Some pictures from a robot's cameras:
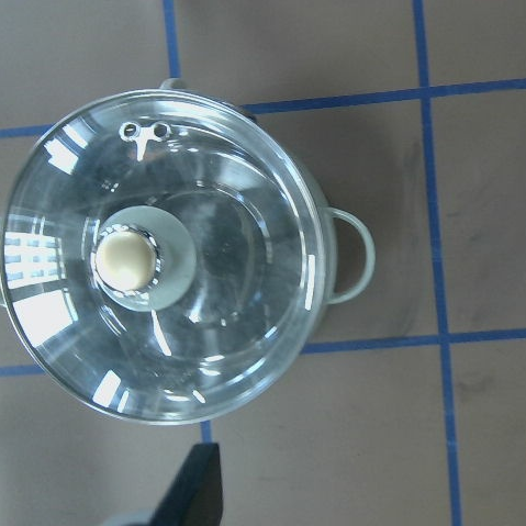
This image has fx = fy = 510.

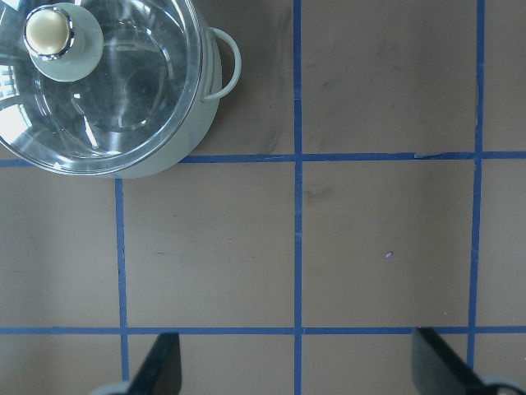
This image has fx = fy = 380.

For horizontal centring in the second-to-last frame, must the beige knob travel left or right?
right
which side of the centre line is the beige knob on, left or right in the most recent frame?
left
